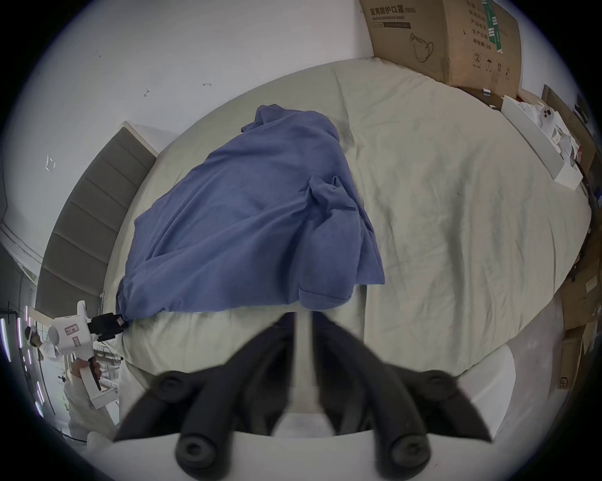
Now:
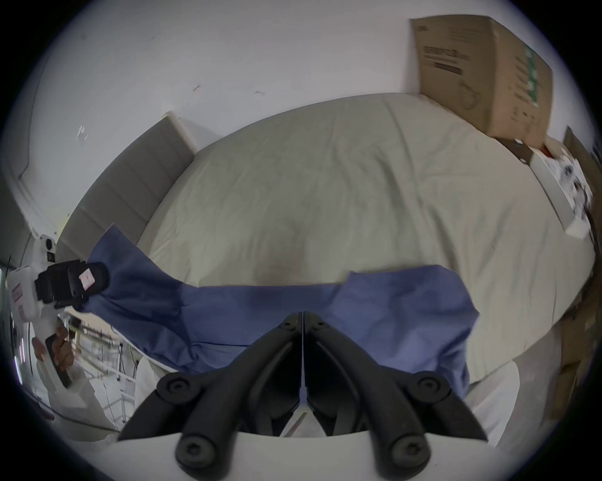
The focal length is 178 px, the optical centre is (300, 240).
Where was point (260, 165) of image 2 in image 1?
[202, 154]
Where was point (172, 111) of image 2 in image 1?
[127, 121]
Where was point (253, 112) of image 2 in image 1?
[204, 105]
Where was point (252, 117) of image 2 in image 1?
[204, 110]
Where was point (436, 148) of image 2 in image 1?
[381, 99]
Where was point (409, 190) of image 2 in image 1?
[342, 143]
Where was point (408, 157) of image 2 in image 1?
[346, 112]
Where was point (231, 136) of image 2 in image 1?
[186, 132]
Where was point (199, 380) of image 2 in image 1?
on the gripper
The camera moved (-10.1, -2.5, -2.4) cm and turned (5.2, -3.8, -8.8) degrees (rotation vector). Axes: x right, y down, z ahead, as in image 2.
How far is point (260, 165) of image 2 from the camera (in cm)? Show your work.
Match in image 1: (202, 154)
Lens distortion: too large to triangulate
Estimated depth ~ 50.8 cm
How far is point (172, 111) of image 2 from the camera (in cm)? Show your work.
Match in image 1: (127, 121)
Lens distortion: too large to triangulate
Estimated depth ~ 75.5 cm
